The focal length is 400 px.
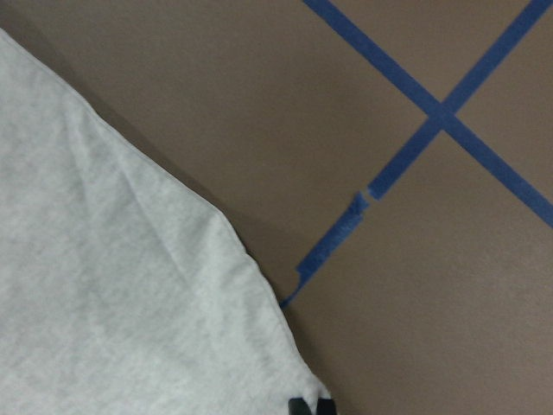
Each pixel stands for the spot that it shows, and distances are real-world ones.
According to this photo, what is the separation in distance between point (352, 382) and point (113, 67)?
22.4cm

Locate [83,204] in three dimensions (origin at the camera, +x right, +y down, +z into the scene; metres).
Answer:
(-0.110, -0.001, 0.226)

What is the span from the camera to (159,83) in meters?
0.23

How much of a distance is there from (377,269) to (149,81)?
0.549 feet

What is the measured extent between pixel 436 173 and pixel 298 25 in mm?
114

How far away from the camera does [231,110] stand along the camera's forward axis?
0.23 meters

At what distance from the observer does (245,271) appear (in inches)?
8.54

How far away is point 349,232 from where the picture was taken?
226 mm

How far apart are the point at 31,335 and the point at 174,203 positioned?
0.11 m

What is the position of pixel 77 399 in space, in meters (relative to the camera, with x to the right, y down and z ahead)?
(-0.113, 0.109, 0.224)

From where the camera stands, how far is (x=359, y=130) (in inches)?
8.88

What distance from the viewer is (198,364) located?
0.22 m

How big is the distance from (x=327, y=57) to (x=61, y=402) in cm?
24.6

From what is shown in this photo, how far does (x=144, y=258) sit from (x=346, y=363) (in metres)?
0.13

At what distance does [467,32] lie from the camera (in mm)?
224

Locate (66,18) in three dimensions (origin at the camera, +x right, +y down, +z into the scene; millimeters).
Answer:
(-120, -107, 227)

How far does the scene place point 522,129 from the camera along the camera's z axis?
0.733ft

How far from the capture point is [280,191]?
0.741 feet
